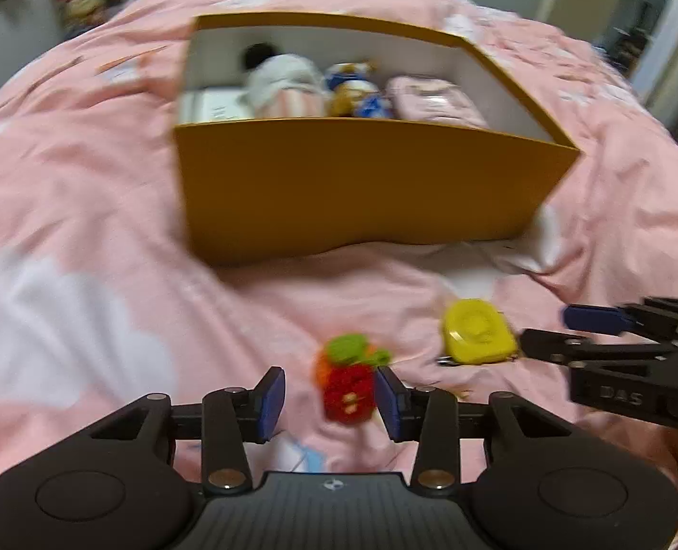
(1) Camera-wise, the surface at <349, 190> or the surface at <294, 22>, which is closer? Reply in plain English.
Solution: Comparing the surface at <349, 190> and the surface at <294, 22>, the smaller distance from the camera belongs to the surface at <349, 190>.
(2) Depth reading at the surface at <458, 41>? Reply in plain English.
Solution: In this image, the depth of the surface at <458, 41> is roughly 33.0 centimetres.
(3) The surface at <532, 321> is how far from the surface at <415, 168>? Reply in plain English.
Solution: Measured in 3D, the distance from the surface at <415, 168> to the surface at <532, 321> is 16.8 centimetres.
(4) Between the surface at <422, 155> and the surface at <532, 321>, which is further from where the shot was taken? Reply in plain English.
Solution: As for the surface at <532, 321> and the surface at <422, 155>, the farther away is the surface at <532, 321>.
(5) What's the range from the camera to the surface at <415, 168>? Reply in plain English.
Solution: Looking through the camera, the surface at <415, 168> is about 20.9 centimetres away.
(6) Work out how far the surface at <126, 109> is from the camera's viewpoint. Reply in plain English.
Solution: The image puts the surface at <126, 109> at a depth of 26.4 centimetres.
